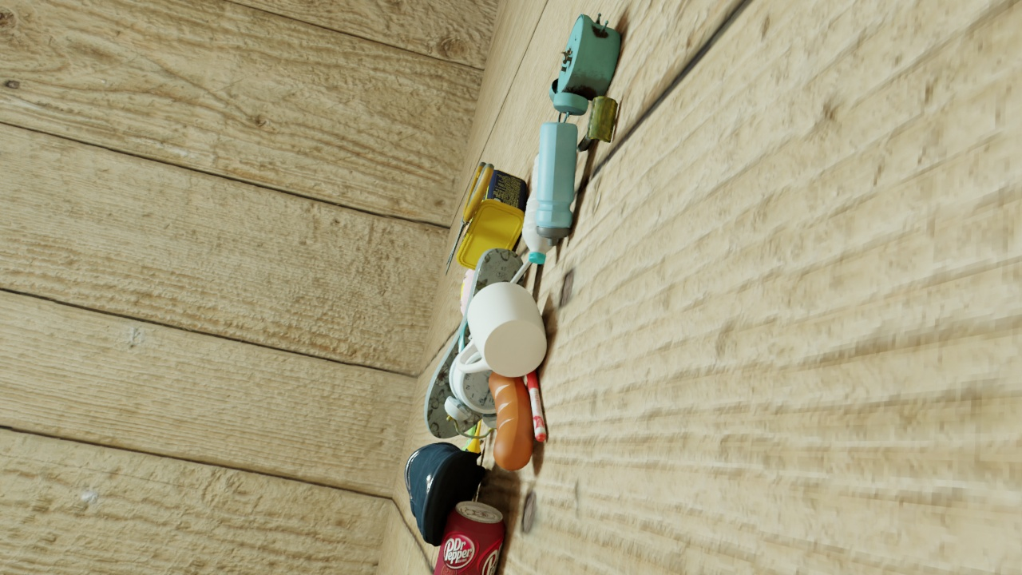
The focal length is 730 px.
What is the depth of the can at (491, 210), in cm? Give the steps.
Edges: (490, 165), (468, 268)
Actual span ≈ 16.9 cm
Span in pixels = √((490 − 468)² + (268 − 165)²) = 105 px
Depth = focal length × actual span / span in pixels = 730 × 16.9 / 105 = 117.5 cm
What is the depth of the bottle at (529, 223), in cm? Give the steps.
Edges: (536, 155), (554, 246)
Actual span ≈ 10.7 cm
Span in pixels = √((554 − 536)² + (246 − 155)²) = 93 px
Depth = focal length × actual span / span in pixels = 730 × 10.7 / 93 = 84.0 cm
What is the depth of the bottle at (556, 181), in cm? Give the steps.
Edges: (559, 122), (553, 241)
Actual span ≈ 12.7 cm
Span in pixels = √((559 − 553)² + (241 − 122)²) = 119 px
Depth = focal length × actual span / span in pixels = 730 × 12.7 / 119 = 77.9 cm
